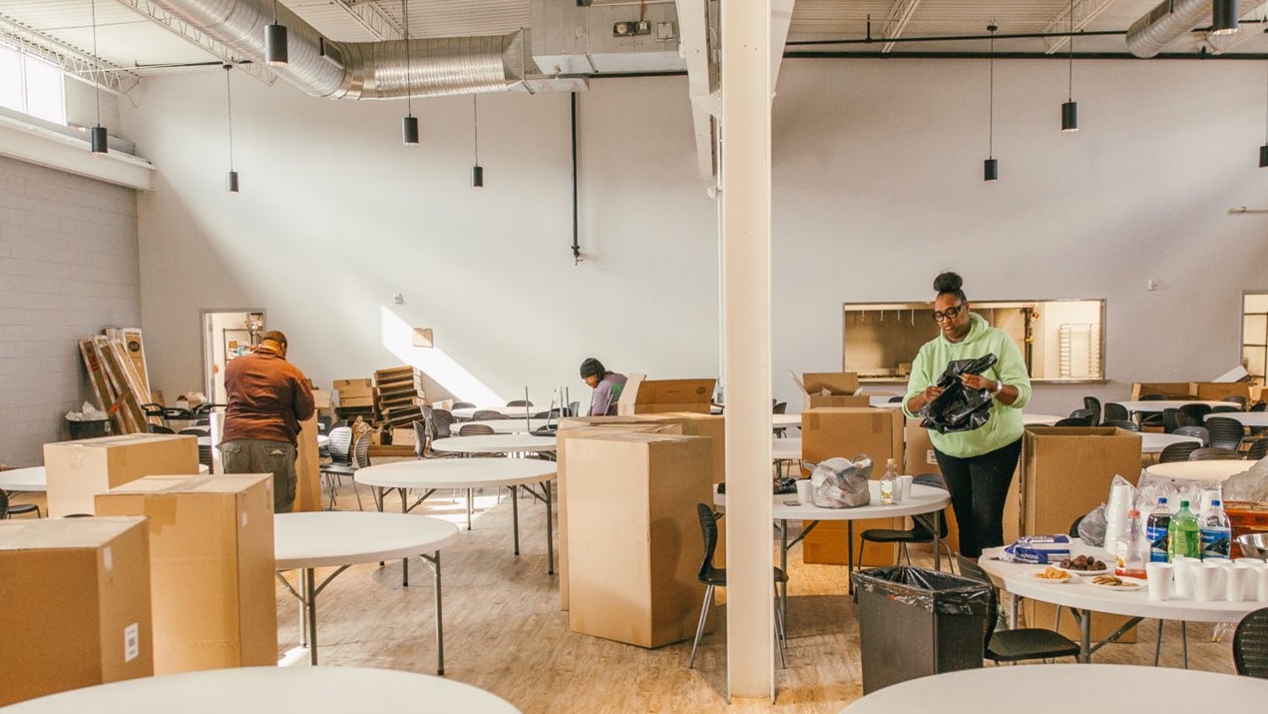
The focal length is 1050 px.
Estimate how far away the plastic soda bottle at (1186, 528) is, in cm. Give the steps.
Opposite edges: (1184, 499), (1184, 557)
Real size ≈ 15.8 cm
Apparent size = 557 − 499 = 58 px
Distance from the camera = focal length × real size / apparent size = 1050 × 15.8 / 58 = 286.0 cm
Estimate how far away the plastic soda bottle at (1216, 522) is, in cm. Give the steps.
Opposite edges: (1214, 494), (1214, 558)
Real size ≈ 17.3 cm
Apparent size = 558 − 494 = 64 px
Distance from the camera = focal length × real size / apparent size = 1050 × 17.3 / 64 = 283.8 cm
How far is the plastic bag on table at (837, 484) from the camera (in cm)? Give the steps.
Opposite edges: (810, 481), (869, 481)
Real size ≈ 25.2 cm
Apparent size = 869 − 810 = 59 px
Distance from the camera = focal length × real size / apparent size = 1050 × 25.2 / 59 = 448.5 cm
